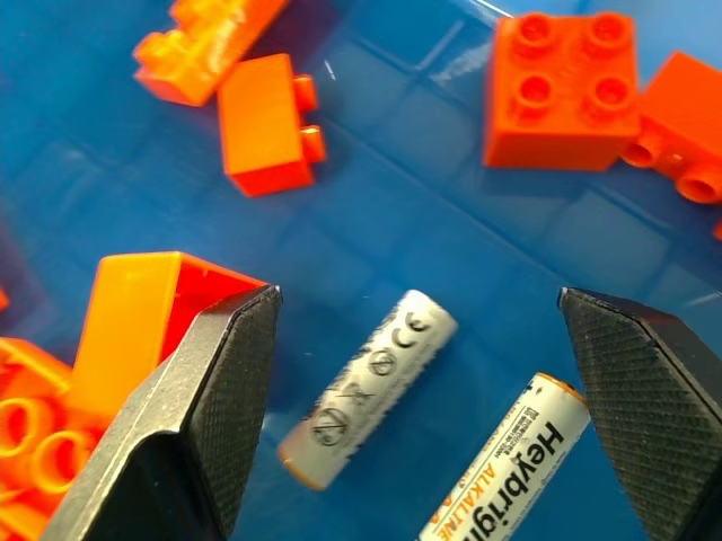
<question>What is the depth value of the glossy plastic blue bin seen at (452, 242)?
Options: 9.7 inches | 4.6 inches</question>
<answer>4.6 inches</answer>
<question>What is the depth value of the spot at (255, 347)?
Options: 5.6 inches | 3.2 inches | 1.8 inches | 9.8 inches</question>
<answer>3.2 inches</answer>
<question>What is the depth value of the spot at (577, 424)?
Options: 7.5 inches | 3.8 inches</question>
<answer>3.8 inches</answer>
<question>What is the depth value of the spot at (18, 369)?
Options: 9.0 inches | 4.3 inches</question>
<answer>4.3 inches</answer>
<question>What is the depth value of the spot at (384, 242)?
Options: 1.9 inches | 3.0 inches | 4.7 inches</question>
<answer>4.7 inches</answer>
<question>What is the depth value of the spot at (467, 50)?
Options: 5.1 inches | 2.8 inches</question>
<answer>5.1 inches</answer>
